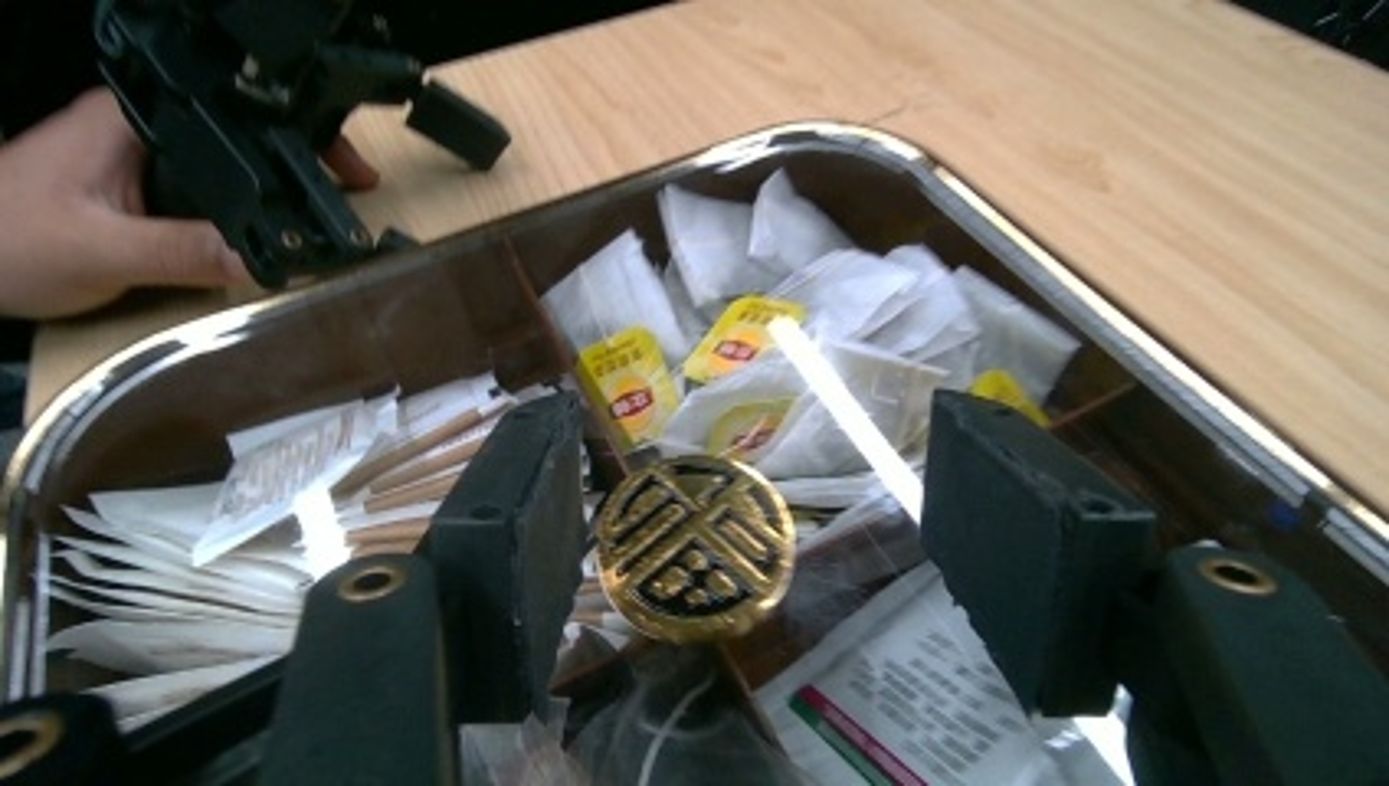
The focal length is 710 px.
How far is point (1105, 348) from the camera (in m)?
0.179
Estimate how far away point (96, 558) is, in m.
0.158
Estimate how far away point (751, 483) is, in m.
0.124
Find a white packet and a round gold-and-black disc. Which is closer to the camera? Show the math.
White packet: at (794, 237), depth: about 22.4 cm
Round gold-and-black disc: at (696, 532), depth: about 12.0 cm
Comparison: 12.0 < 22.4
Closer: round gold-and-black disc
